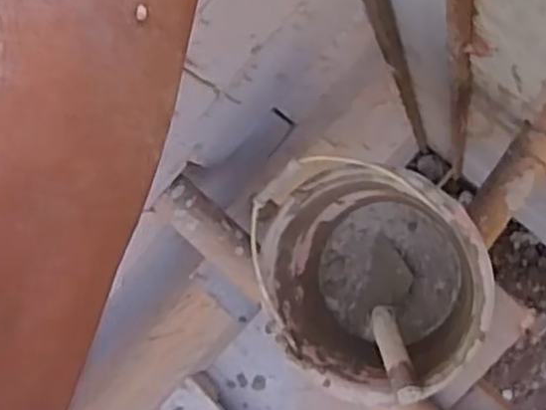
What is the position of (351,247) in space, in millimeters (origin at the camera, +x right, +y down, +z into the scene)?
(118, 62, 1058)

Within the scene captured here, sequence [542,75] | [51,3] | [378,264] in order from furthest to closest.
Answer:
[378,264] → [542,75] → [51,3]

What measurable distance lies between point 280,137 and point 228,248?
0.368m

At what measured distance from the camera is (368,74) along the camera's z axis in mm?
1555

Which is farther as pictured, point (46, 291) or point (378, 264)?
point (378, 264)

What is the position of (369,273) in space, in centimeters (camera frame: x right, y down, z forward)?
(14.4, 9.9, 105.0)

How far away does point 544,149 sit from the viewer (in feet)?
3.713

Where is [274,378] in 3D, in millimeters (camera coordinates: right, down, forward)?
(7, 278, 1180)

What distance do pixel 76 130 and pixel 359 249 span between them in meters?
0.941

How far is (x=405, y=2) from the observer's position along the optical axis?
1352 mm

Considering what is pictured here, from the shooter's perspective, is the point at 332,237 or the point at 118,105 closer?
the point at 118,105

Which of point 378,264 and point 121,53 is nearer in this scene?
point 121,53

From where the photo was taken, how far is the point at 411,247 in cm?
103.6

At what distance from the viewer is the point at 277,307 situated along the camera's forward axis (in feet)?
3.097

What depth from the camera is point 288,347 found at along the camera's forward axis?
0.936 m

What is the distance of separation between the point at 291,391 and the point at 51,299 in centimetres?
106.9

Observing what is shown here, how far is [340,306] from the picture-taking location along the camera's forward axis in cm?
105.8

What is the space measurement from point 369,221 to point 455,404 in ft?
1.016

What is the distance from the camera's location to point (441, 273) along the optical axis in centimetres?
102.3

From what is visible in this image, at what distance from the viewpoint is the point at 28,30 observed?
123mm

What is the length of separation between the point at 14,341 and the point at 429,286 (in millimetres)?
940

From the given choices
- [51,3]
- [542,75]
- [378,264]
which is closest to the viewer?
[51,3]

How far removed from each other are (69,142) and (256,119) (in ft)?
3.482
